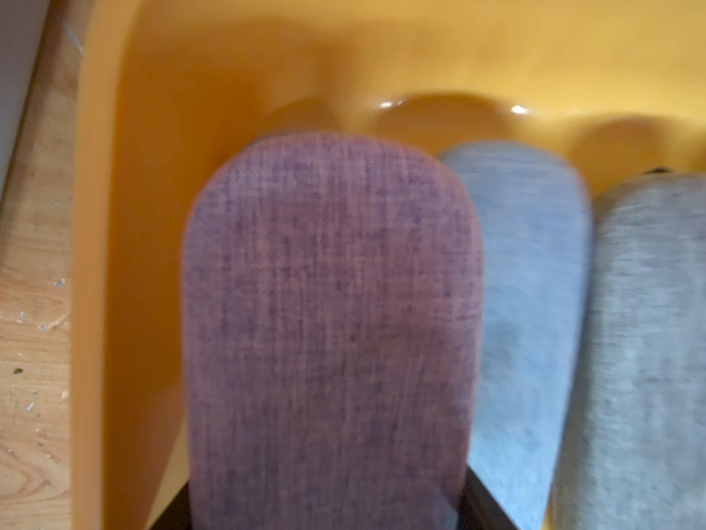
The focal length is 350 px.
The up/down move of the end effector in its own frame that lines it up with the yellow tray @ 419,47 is 0.101 m up.
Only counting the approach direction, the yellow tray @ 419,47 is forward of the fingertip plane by 0.065 m.
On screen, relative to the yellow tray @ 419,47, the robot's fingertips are lower.
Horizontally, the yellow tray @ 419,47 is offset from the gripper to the right.
